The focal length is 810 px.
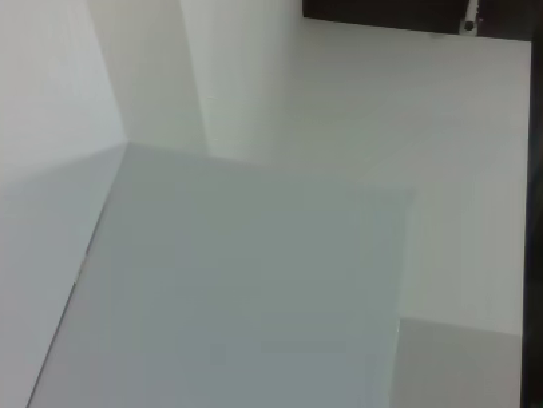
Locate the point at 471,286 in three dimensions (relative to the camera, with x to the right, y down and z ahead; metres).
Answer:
(0.520, 0.217, 2.132)

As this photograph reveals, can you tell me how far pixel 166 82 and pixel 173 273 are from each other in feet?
1.372

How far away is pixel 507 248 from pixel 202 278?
4.696 ft

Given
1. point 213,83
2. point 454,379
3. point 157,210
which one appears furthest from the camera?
point 454,379

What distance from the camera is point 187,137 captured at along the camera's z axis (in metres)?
1.455

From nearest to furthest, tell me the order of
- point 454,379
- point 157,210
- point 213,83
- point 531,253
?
1. point 157,210
2. point 213,83
3. point 454,379
4. point 531,253

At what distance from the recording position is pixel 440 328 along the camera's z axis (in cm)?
205.7

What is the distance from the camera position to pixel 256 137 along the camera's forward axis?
214.7cm

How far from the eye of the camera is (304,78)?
2.607m

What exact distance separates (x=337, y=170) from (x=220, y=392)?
154.7cm

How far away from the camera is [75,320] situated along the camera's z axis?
0.927 m

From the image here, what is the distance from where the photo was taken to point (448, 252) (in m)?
2.198

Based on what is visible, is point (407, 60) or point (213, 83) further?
point (407, 60)

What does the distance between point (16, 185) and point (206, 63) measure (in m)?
0.796

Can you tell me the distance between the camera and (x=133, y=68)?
1119mm

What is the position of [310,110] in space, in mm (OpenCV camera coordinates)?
(121, -287, 2522)

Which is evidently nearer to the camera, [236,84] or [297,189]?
[297,189]

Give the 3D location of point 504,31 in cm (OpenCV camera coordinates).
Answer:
(76.5, -56.5, 275.2)

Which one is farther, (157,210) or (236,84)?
(236,84)

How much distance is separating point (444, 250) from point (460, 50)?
806 mm

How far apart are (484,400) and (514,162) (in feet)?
2.520

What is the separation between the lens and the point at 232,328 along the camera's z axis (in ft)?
3.040

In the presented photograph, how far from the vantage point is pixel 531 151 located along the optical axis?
411.1 centimetres
